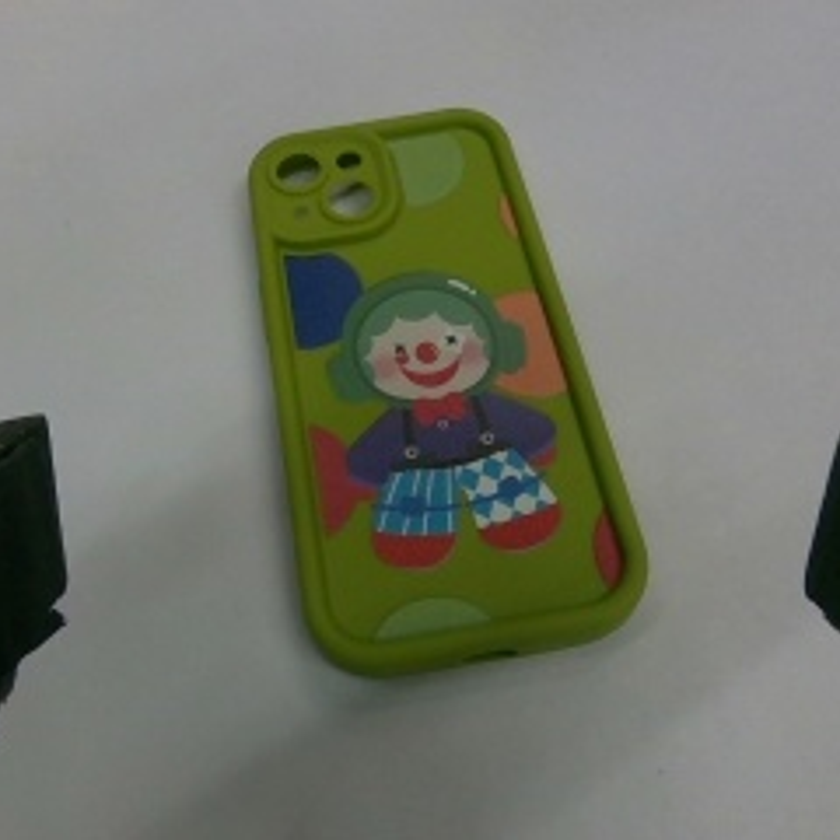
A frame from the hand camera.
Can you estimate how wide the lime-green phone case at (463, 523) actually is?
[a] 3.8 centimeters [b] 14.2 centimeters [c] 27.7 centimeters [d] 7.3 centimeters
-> d
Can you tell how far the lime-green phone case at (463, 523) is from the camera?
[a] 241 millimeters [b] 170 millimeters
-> b
